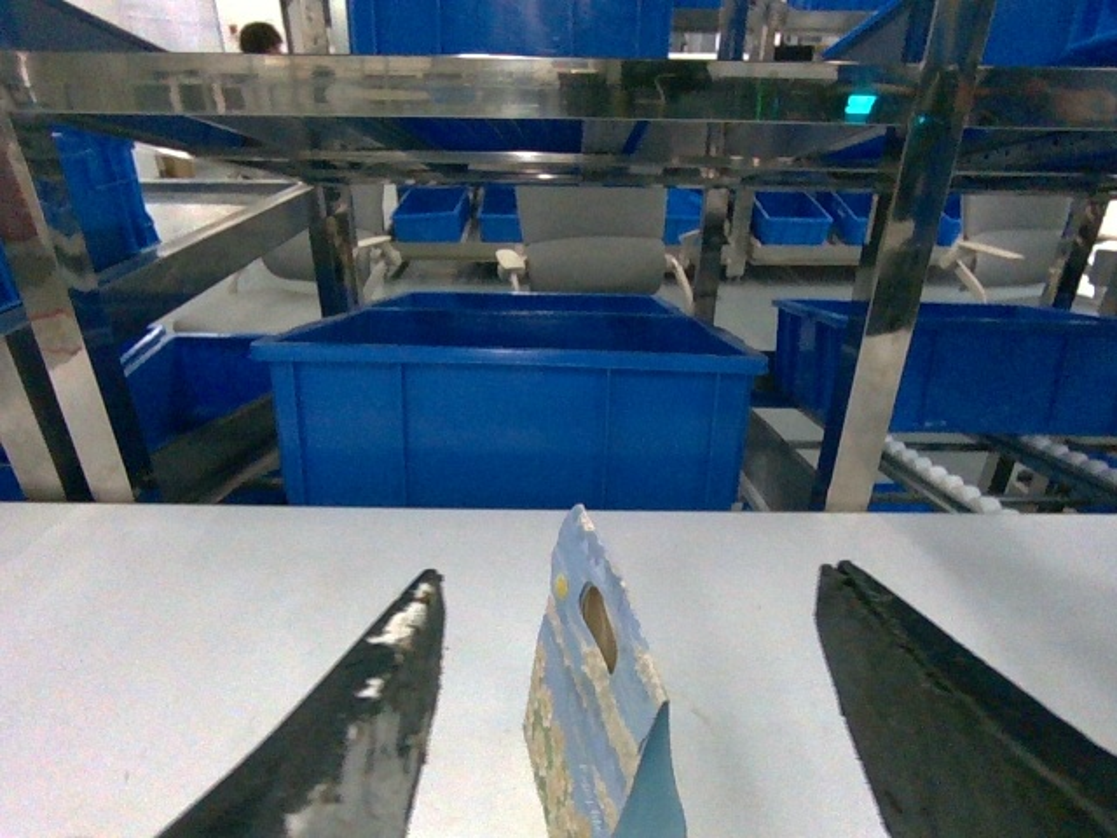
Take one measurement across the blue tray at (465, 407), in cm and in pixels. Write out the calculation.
Actual span ~ 43.2 cm
Edges: (277, 405), (748, 412)
Apparent span = sqrt((748 - 277)**2 + (412 - 405)**2) = 471 px
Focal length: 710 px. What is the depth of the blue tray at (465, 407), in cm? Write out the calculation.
Distance = focal length * actual span / apparent span = 710 * 43.2 / 471 = 65.1 cm
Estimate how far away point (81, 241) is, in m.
0.544
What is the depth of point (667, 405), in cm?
64.4
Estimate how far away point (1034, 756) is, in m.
0.065
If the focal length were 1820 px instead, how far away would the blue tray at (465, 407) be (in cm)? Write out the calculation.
Distance = focal length * actual span / apparent span = 1820 * 43.2 / 471 = 166.9 cm
